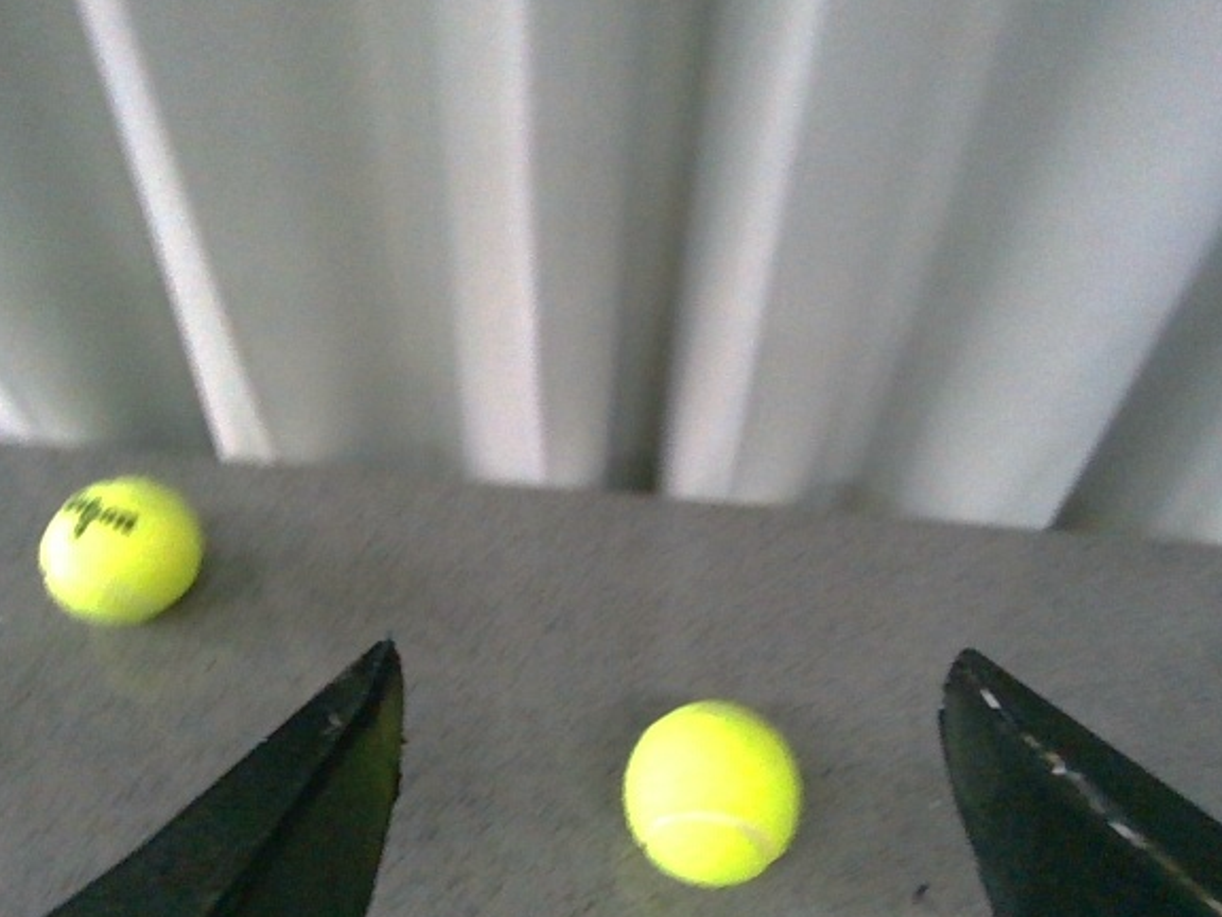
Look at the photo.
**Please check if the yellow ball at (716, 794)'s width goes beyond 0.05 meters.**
Yes

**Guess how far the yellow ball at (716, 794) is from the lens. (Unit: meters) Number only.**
0.300

